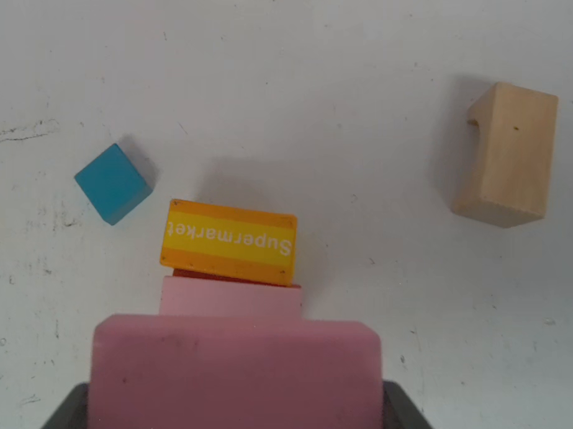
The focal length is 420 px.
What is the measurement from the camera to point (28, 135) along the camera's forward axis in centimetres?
22.6

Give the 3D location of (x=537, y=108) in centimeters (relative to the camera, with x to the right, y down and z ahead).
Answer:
(11.6, -4.9, 21.2)

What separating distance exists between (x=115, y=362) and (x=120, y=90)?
189 mm

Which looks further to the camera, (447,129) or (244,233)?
(447,129)

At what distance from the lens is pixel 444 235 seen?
0.750 ft

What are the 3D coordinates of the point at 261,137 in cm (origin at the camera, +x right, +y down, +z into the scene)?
(-1.4, -4.1, 23.3)

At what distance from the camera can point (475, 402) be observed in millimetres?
215

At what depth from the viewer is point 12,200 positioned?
21.9 centimetres

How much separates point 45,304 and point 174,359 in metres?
0.162

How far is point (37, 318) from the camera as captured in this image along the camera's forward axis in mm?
209

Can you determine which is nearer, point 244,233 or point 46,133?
point 244,233

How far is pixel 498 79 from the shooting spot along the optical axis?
24.6 centimetres

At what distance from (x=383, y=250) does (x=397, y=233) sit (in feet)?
0.037

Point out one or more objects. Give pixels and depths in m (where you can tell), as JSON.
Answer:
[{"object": "paler pink slab", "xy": [232, 299], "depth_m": 0.169}, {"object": "orange-and-yellow striped block", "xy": [228, 241], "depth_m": 0.180}, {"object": "red block", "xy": [191, 274]}]

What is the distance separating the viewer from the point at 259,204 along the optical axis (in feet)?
0.742

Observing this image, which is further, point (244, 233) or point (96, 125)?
point (96, 125)

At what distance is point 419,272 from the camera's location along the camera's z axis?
0.737 feet

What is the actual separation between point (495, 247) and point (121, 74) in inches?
8.78
